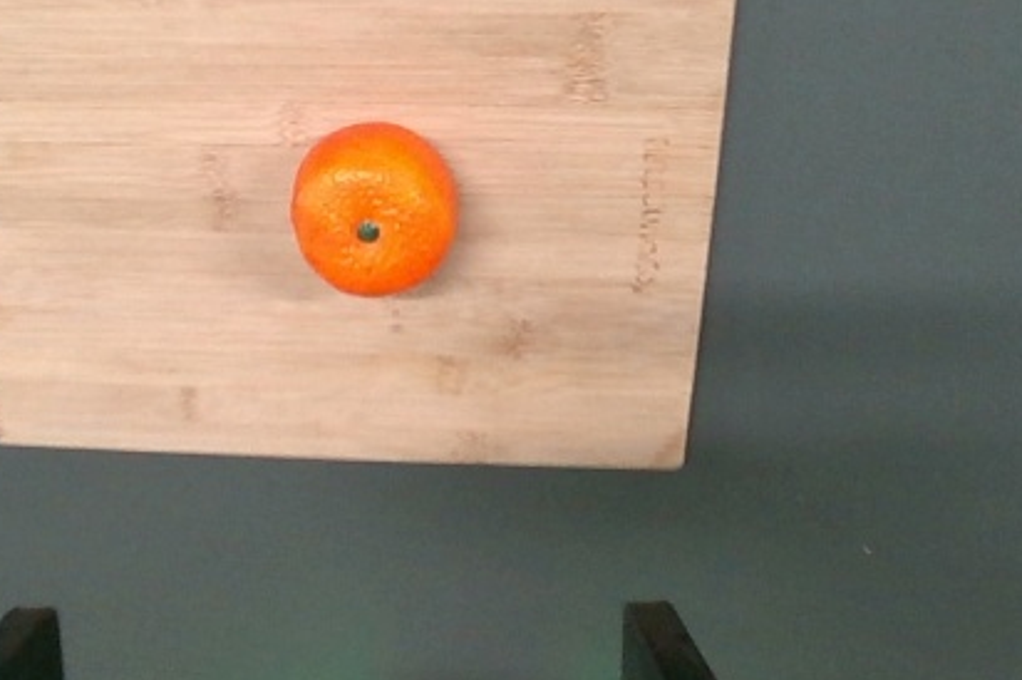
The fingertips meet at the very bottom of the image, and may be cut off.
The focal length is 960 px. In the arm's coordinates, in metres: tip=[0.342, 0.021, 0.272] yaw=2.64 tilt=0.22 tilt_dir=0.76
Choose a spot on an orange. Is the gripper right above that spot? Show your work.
Orange: pixel (375, 207)
Spot straight below the gripper: (418, 293)
Error right in the image ≈ -0.014 m
Error up in the image ≈ 0.037 m
Image right, in the arm's axes = (cos(yaw), sin(yaw)) = (cos(2.64), sin(2.64)) = (-0.877, 0.481)
Image up, in the arm's axes = (-sin(yaw), cos(yaw)) = (-0.481, -0.877)
Move = error right * image right + error up * image up = -0.014 * (-0.877, 0.481) + 0.037 * (-0.481, -0.877) = (-0.006, -0.039) m
Goal = tip + move = (0.342, 0.021) + (-0.006, -0.039) = (0.336, -0.018) m
Distance to move = sqrt((-0.006)^2 + (-0.039)^2) = 0.039 m
Lined up (within 0.02 m)? 0.039 >= 0.02, so no
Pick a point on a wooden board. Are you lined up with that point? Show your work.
Wooden board: pixel (147, 68)
Spot straight below the gripper: (418, 293)
Error right in the image ≈ -0.116 m
Error up in the image ≈ 0.086 m
Image right, in the arm's axes = (cos(yaw), sin(yaw)) = (cos(2.64), sin(2.64)) = (-0.877, 0.481)
Image up, in the arm's axes = (-sin(yaw), cos(yaw)) = (-0.481, -0.877)
Move = error right * image right + error up * image up = -0.116 * (-0.877, 0.481) + 0.086 * (-0.481, -0.877) = (0.060, -0.131) m
Goal = tip + move = (0.342, 0.021) + (0.060, -0.131) = (0.402, -0.110) m
Distance to move = sqrt(0.060^2 + (-0.131)^2) = 0.144 m
Lined up (within 0.02 m)? 0.144 >= 0.02, so no
